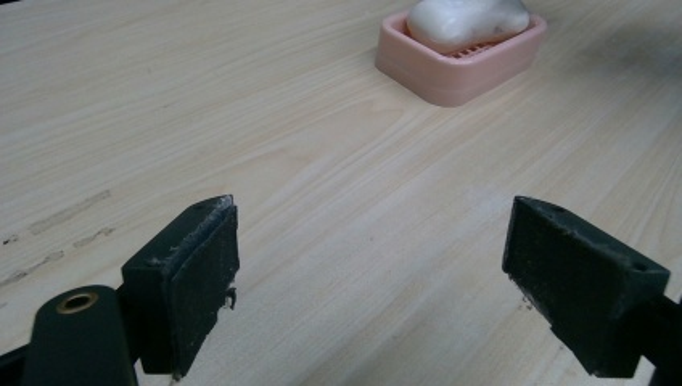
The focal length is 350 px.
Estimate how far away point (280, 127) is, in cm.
23.1
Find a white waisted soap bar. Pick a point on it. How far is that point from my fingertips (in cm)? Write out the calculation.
Where the fingertips would meet: pixel (372, 213), depth ~ 11.2 cm
White waisted soap bar: pixel (451, 24), depth ~ 24.2 cm
Forward = object depth - fingertip depth = 24.2 - 11.2 = 13.0 cm
Right of the fingertips ~ 6.7 cm
Down from the fingertips ~ -12.4 cm
Distance = sqrt(forward**2 + right**2 + down**2) = sqrt(13.0**2 + 6.7**2 + (-12.4)**2) = 19.2 cm
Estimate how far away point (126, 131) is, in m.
0.22
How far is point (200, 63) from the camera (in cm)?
27.8
